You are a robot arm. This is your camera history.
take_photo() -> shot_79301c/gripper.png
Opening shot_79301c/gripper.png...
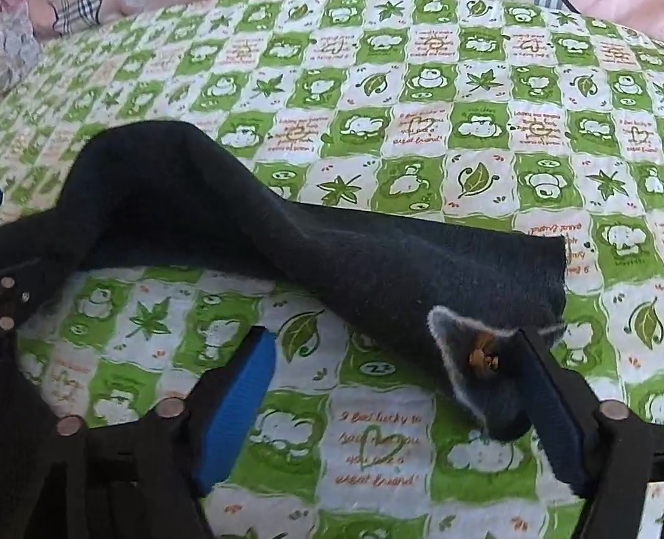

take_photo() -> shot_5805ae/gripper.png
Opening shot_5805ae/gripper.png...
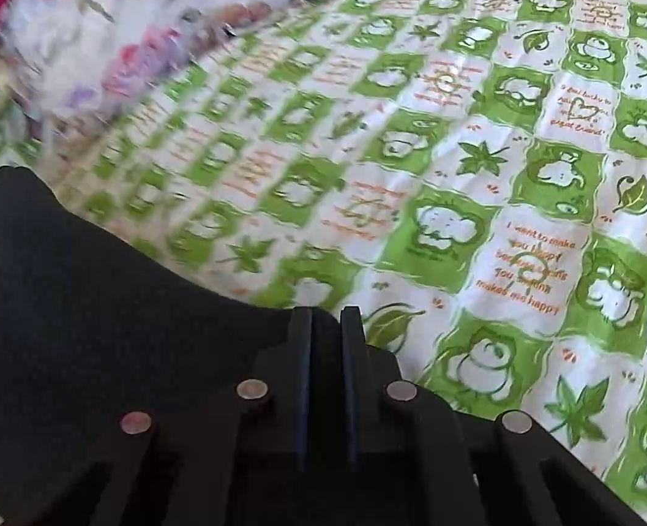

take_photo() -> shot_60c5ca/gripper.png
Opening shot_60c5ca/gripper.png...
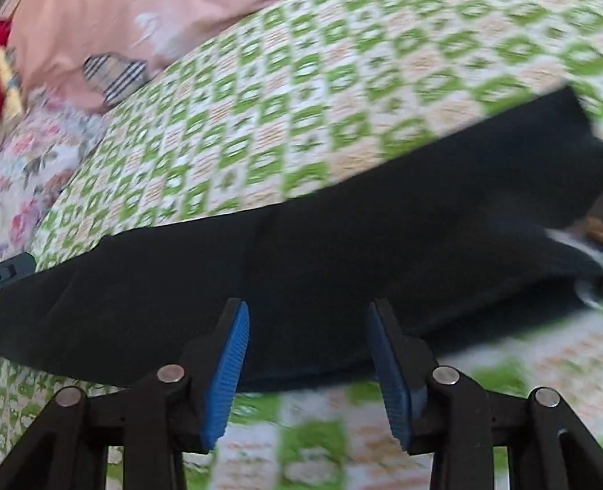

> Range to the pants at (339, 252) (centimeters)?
19.1 cm.
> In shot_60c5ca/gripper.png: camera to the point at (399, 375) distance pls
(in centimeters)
7.9 cm.
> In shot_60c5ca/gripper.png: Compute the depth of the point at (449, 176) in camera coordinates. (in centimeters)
17.2 cm.
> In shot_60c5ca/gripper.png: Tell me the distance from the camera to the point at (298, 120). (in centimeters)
32.5 cm.
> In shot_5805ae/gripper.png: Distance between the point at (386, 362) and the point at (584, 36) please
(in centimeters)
21.9 cm.
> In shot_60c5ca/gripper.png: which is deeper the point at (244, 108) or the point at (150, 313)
The point at (244, 108).
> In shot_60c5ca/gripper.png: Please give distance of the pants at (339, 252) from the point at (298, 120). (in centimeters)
18.4 cm.
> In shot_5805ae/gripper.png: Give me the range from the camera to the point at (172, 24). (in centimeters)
30.5 cm.
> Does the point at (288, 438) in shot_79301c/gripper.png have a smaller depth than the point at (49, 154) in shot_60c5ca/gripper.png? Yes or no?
Yes.
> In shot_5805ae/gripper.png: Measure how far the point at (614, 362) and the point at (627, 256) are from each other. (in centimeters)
4.3 cm.
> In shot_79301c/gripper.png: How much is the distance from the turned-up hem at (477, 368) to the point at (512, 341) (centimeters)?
1.3 cm.
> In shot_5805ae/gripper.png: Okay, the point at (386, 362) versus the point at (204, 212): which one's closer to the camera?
The point at (386, 362).
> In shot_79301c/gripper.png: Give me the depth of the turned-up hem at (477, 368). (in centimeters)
10.4 cm.
